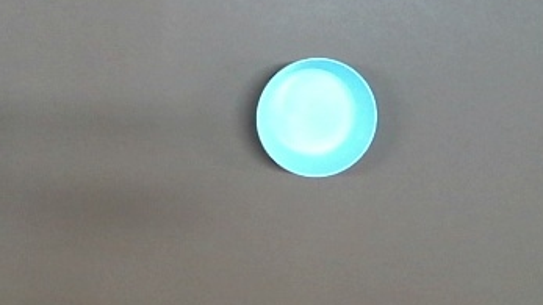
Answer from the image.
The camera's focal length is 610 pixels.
Input: how wide the blue bowl located at <320, 121> is? Reply in plain English.
Output: It measures about 12.3cm.
